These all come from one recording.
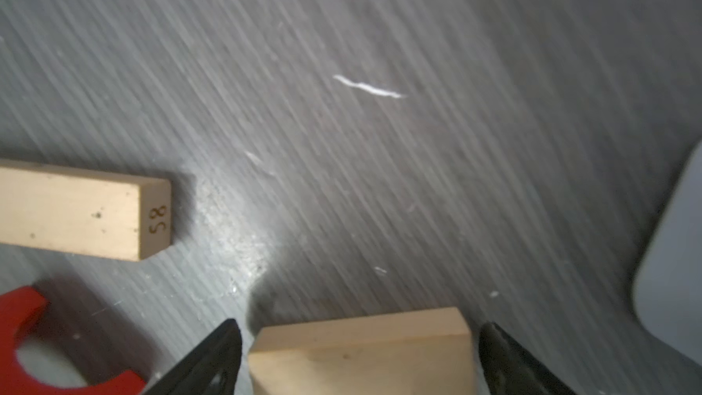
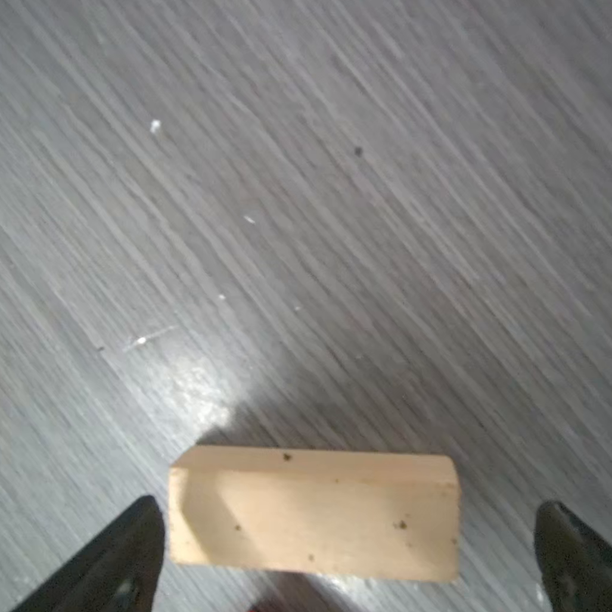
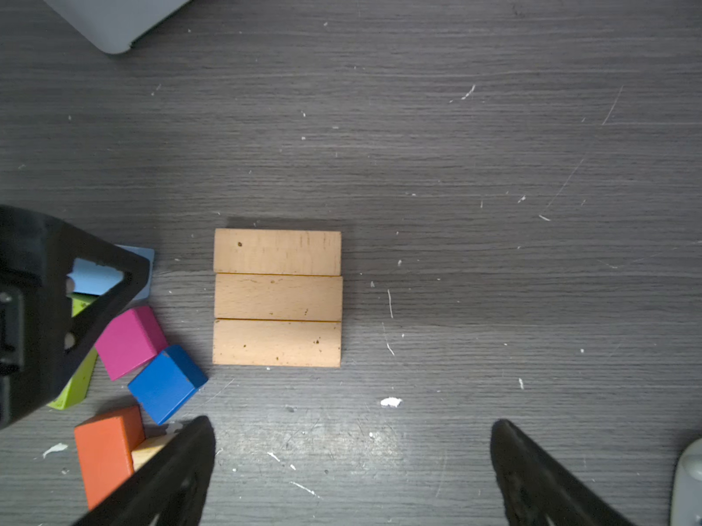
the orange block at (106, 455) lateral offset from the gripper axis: 5.6 inches left
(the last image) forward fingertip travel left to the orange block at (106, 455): 1.8 inches
